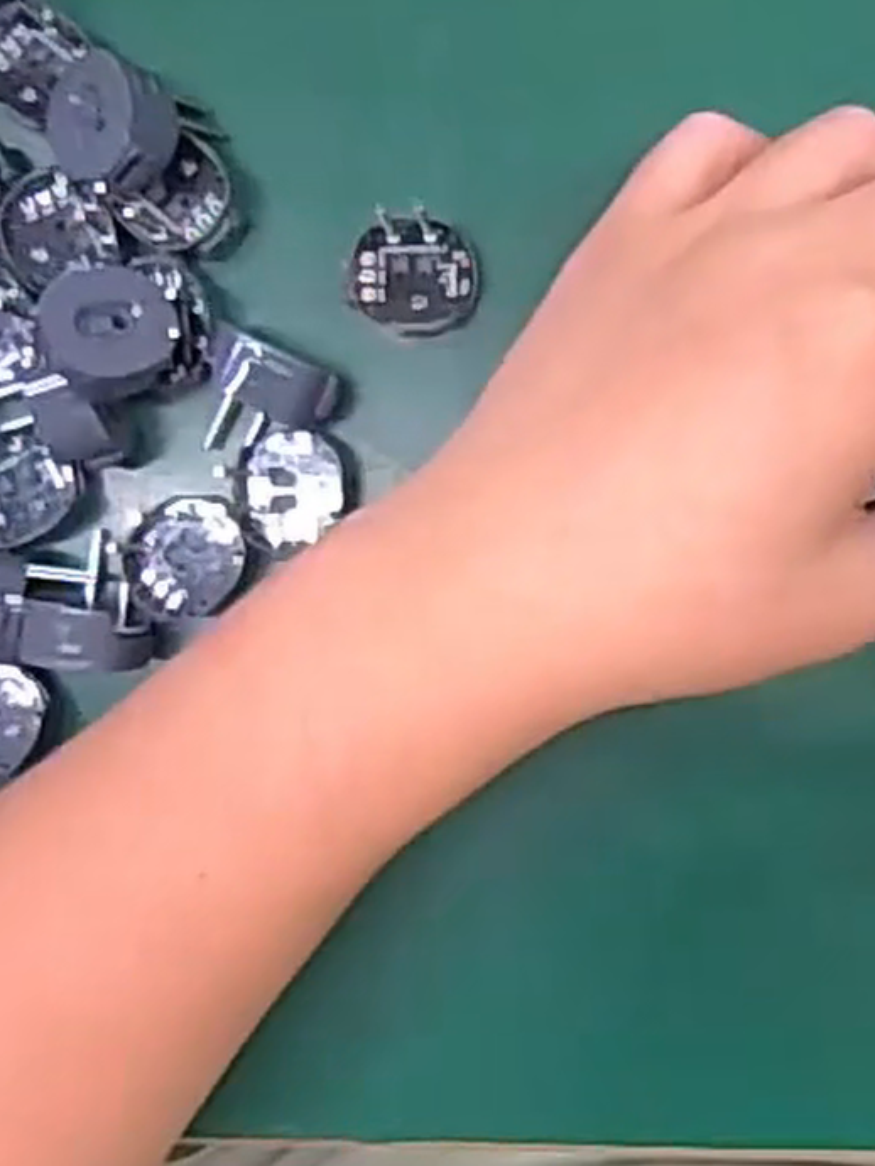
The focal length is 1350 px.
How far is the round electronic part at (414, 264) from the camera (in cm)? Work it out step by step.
Endpoints: (346, 272), (481, 272)
True span ≈ 3.0 cm
Span in the image = 481 - 346 = 135 px
Depth = focal length * true span / span in the image = 1350 * 3.0 / 135 = 30.0 cm
